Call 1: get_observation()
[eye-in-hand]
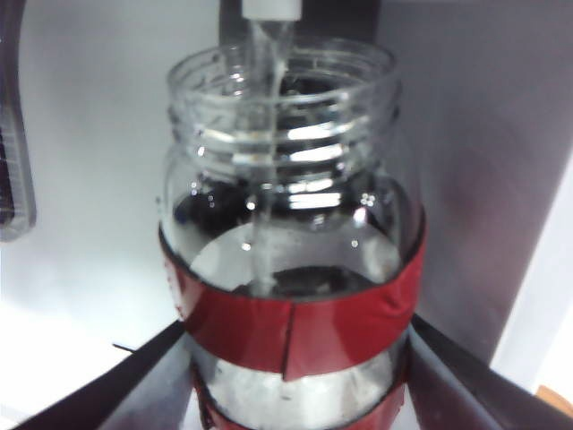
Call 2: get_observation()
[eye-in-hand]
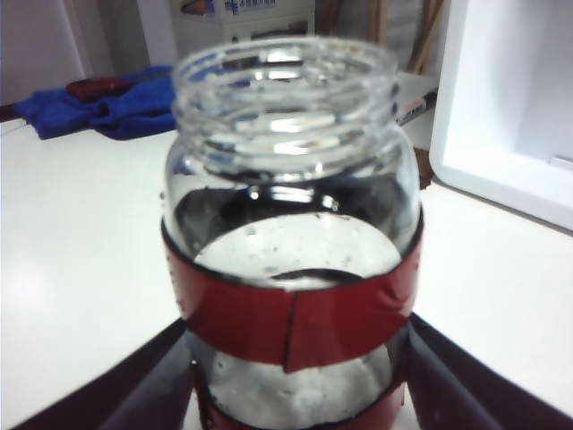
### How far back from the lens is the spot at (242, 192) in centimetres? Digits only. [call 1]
8.4

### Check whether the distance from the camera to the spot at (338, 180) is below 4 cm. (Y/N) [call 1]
N

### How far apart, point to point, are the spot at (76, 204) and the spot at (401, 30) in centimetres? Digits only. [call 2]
225.8

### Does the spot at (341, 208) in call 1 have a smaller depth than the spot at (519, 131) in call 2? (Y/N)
Y

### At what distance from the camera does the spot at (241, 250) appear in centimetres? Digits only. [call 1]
8.1

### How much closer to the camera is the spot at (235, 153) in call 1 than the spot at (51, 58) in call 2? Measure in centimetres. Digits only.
304.0

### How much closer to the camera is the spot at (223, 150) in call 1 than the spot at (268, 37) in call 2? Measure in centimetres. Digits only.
173.1

